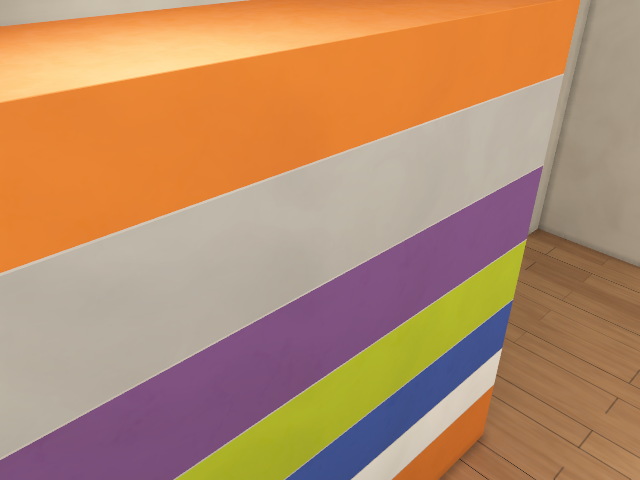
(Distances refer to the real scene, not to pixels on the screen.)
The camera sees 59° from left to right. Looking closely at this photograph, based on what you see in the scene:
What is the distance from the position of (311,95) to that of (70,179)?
40.7cm

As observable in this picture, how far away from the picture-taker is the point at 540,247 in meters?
3.600

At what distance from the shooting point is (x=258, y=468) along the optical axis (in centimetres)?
122.7

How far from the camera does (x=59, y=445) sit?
83.2 centimetres

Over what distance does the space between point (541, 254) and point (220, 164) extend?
10.146 feet

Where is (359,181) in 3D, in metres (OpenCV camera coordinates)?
(0.077, -0.114, 1.101)

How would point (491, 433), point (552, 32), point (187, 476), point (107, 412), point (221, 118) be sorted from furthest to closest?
point (491, 433)
point (552, 32)
point (187, 476)
point (107, 412)
point (221, 118)

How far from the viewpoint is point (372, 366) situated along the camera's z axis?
55.88 inches

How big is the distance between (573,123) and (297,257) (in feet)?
9.571

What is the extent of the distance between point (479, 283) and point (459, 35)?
2.616 feet

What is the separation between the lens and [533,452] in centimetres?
222.4

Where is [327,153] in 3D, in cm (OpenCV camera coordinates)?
(1.3, -15.4, 100.6)

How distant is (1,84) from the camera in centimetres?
66.7

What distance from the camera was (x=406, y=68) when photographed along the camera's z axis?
1.073 m

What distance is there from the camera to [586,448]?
2243 millimetres

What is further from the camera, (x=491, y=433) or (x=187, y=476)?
(x=491, y=433)

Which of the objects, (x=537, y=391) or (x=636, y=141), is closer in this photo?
(x=537, y=391)

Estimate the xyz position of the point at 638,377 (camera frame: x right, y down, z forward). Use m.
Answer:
(1.463, 0.632, 2.593)

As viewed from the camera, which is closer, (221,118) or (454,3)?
(221,118)

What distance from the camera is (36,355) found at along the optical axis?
2.462 ft

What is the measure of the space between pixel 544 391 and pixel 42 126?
2.418 m

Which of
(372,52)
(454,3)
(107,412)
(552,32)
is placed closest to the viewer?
(107,412)

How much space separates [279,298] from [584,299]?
8.447 feet
